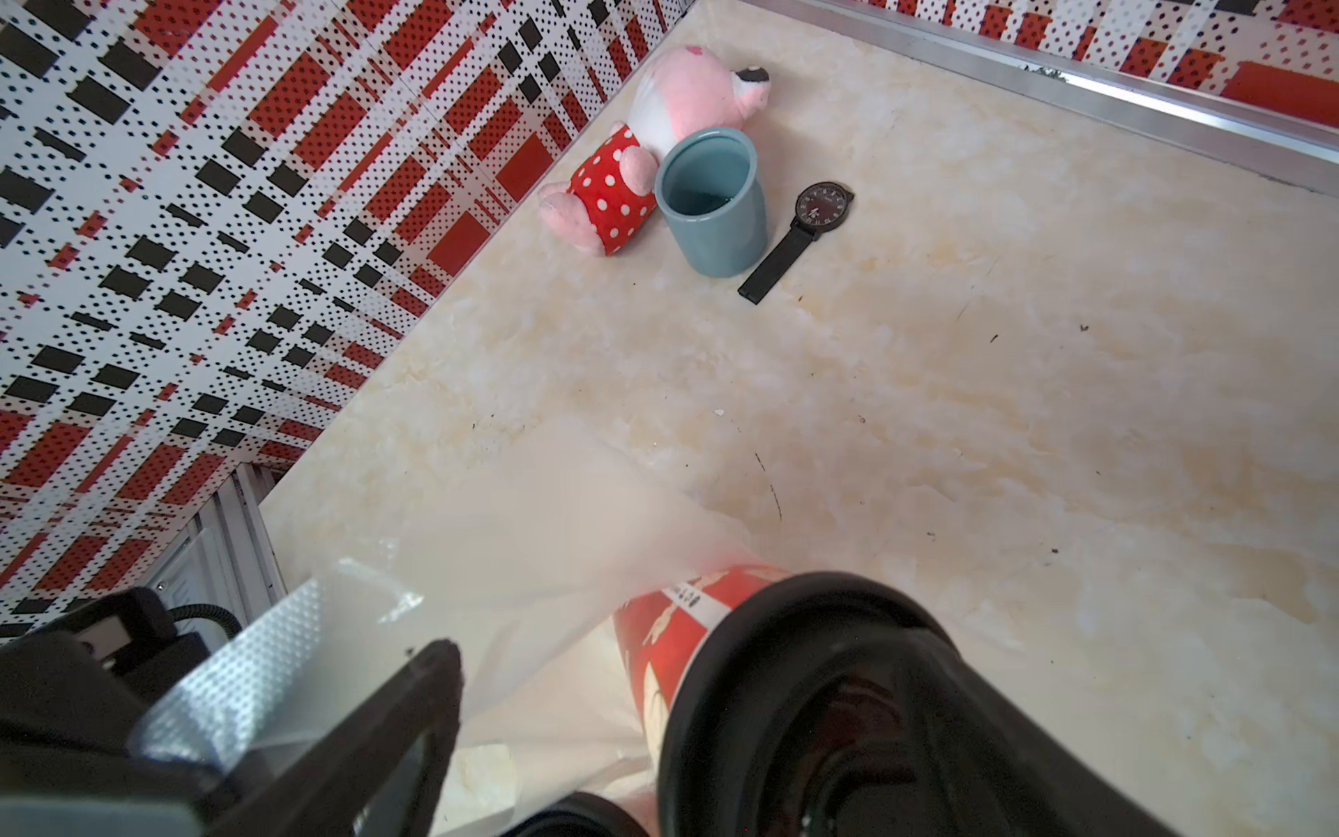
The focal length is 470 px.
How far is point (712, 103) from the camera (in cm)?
35.4
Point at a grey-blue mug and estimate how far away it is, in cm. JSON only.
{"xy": [708, 193], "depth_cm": 37.5}
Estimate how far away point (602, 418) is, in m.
0.39
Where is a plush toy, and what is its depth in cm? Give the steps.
Pixel: (690, 94)
Endpoints: (557, 234), (726, 67)
Span in pixels = sqrt((726 - 557)**2 + (234 - 67)**2) = 238 px
True span ~ 17.5 cm
Distance from the camera = focal length * true span / span in pixels = 470 * 17.5 / 238 = 34.6 cm
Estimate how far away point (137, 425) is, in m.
0.44
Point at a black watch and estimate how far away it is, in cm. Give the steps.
Pixel: (825, 201)
Endpoints: (763, 297), (837, 183)
Span in pixels = sqrt((837 - 763)**2 + (297 - 183)**2) = 136 px
True span ~ 10.4 cm
Distance from the camera = focal length * true span / span in pixels = 470 * 10.4 / 136 = 35.9 cm
